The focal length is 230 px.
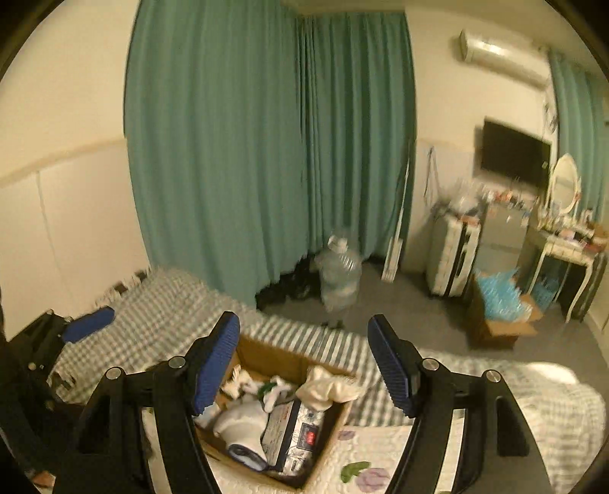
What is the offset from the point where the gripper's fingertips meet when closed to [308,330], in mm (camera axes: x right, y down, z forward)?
(9, 131, 374)

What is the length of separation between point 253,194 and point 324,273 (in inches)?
27.33

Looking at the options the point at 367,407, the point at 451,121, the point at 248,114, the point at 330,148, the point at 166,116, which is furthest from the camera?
the point at 330,148

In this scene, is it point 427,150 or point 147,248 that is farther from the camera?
point 427,150

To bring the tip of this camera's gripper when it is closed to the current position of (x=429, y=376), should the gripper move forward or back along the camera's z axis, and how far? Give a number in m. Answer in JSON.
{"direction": "back", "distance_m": 0.060}

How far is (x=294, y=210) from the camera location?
1.916m

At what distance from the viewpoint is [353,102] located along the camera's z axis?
1.644 m

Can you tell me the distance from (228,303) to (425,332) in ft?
4.295

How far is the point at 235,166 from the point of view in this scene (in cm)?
117.5

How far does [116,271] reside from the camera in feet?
1.952

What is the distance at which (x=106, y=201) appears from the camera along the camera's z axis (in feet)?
1.711

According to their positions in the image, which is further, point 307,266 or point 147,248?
point 307,266

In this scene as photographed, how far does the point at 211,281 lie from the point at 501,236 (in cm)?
191.0

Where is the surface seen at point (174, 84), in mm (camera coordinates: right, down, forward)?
(-534, -702, 658)

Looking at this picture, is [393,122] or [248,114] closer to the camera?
[248,114]

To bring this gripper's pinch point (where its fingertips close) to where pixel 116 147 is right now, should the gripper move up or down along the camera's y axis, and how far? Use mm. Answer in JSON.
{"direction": "up", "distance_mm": 378}

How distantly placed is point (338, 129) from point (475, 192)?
4.066 feet

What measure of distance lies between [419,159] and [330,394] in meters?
1.901

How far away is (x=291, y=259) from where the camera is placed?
2021 millimetres

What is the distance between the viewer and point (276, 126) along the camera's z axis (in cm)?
144.2

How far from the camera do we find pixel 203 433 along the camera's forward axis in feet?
0.878

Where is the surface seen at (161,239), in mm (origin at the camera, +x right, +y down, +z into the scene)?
(-558, -60, 795)

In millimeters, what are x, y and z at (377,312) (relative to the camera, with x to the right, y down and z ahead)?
(515, 408, 1576)

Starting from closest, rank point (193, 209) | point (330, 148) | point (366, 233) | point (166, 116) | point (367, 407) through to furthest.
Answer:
point (367, 407)
point (166, 116)
point (193, 209)
point (330, 148)
point (366, 233)

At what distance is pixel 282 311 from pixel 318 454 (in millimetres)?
1423

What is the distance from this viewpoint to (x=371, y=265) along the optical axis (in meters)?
2.143

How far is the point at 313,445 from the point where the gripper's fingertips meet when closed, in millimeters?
226
